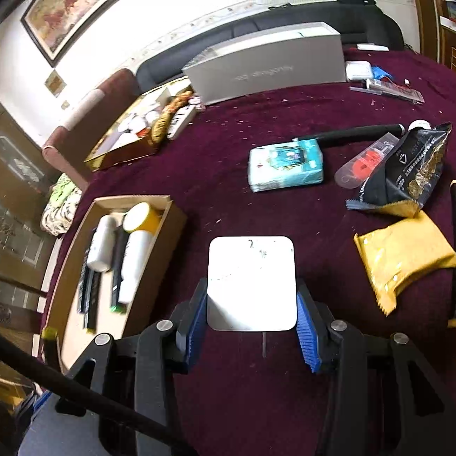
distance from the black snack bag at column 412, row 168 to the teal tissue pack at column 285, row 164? ~0.127 meters
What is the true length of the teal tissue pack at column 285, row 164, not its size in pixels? ~0.082 meters
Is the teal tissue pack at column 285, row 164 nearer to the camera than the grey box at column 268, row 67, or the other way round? the teal tissue pack
